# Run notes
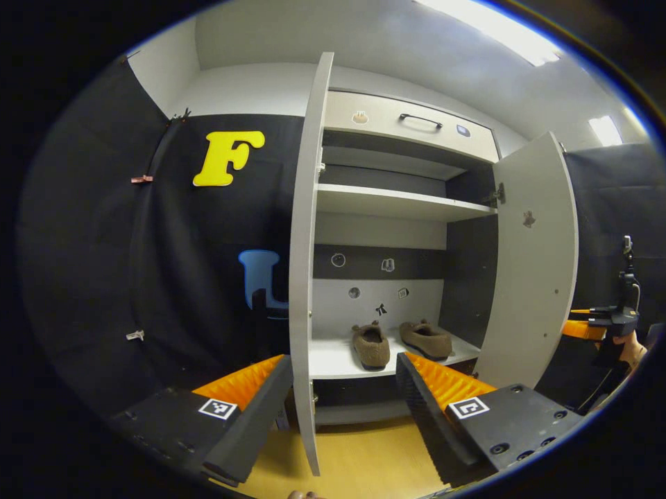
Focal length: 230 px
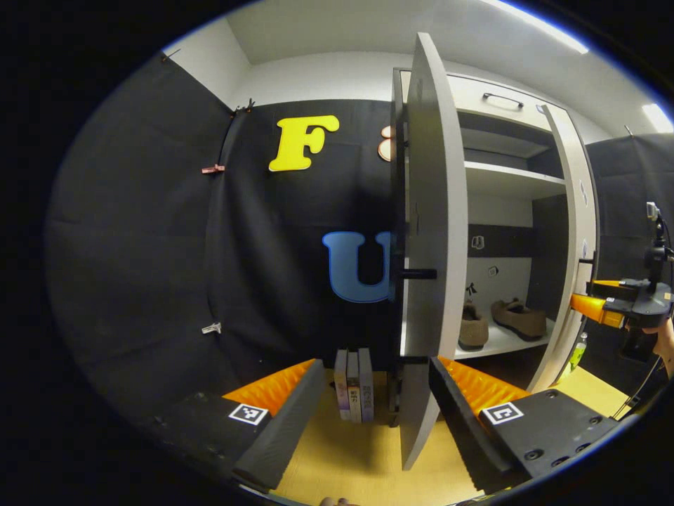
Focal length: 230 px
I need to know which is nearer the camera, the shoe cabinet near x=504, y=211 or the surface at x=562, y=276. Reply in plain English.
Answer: The surface at x=562, y=276, it seems.
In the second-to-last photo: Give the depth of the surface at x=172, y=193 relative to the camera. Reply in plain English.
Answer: It's 815 mm away.
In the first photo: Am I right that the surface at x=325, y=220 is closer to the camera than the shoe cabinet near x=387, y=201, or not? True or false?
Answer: false
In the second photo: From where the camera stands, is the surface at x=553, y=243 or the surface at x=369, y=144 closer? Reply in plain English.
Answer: It looks like the surface at x=553, y=243 is nearer.
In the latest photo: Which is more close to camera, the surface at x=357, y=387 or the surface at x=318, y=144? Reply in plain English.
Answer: The surface at x=357, y=387 is closer to the camera.
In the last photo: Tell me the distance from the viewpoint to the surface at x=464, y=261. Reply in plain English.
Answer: I'd estimate 155 mm.
